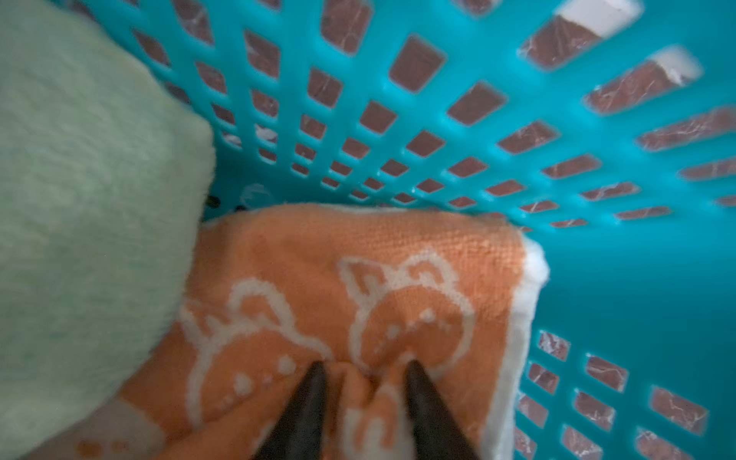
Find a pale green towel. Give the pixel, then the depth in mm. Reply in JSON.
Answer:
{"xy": [80, 190], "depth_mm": 51}

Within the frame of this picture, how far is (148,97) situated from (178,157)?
0.014 metres

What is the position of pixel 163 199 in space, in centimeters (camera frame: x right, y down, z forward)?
(-5.1, -0.7, 6.4)

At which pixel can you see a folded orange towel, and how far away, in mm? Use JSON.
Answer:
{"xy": [398, 255], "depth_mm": 85}

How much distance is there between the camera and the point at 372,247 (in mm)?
85

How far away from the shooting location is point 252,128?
0.259ft

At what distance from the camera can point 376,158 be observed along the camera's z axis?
7.7cm

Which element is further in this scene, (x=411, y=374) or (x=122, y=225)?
(x=411, y=374)

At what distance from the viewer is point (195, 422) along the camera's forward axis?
8.1 cm

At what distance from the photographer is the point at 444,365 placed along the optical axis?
83 mm

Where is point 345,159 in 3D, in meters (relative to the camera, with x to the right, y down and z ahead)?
(-0.007, -0.021, 0.082)

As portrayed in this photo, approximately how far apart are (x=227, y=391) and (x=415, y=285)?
0.068 m

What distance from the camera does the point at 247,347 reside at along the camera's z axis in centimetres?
8.6

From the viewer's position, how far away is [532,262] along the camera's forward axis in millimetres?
85

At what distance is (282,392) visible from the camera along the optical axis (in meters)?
0.082

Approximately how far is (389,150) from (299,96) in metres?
0.027

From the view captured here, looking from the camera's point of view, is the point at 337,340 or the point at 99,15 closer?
the point at 99,15

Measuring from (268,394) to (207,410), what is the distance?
0.065 feet

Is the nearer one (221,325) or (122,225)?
(122,225)
